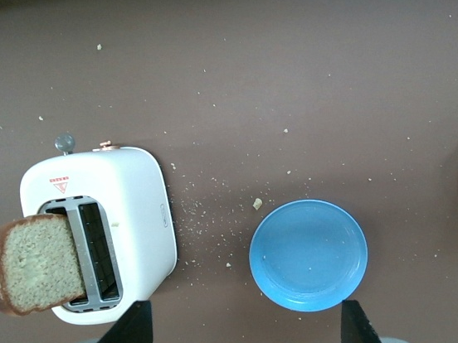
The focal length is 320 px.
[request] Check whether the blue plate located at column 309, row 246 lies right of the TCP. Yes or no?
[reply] Yes
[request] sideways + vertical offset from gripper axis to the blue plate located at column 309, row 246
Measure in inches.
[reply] In gripper coordinates, pointing the fingers straight at the blue plate located at column 309, row 246 calls for a shift of 3.1 inches to the right and 3.0 inches down.
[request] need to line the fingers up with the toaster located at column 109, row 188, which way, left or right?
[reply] Relative to my fingers, the toaster located at column 109, row 188 is on my left.
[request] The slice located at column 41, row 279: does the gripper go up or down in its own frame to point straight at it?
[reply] For pointing at the slice located at column 41, row 279, the required vertical shift in the gripper's frame is down.
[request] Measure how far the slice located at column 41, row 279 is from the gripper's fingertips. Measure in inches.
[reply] The separation between the fingertips and the slice located at column 41, row 279 measures 12.3 inches.
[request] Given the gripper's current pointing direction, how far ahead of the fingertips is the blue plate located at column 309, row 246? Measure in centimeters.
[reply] The forward distance from the fingertips along the approach axis to the blue plate located at column 309, row 246 is 38.6 centimeters.
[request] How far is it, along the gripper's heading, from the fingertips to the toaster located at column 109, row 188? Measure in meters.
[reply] Looking down the gripper's axis, the fingertips are behind the toaster located at column 109, row 188 by 0.228 meters.
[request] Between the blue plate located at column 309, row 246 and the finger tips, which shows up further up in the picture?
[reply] In the picture, the blue plate located at column 309, row 246 appears further up.
